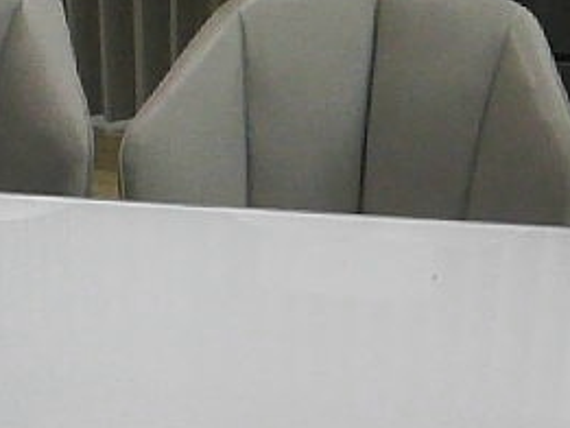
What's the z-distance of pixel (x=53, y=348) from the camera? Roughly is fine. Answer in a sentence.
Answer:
From the viewpoint of this photo, pixel (x=53, y=348) is 63 centimeters away.
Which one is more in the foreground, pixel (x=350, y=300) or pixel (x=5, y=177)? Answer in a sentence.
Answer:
In the depth comparison of pixel (x=350, y=300) and pixel (x=5, y=177), the closer one is pixel (x=350, y=300).
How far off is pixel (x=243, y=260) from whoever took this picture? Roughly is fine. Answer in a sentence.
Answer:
Pixel (x=243, y=260) has a depth from the camera of 78 centimeters.
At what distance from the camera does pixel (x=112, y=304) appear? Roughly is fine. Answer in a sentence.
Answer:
Pixel (x=112, y=304) sits 70 centimeters from the camera.
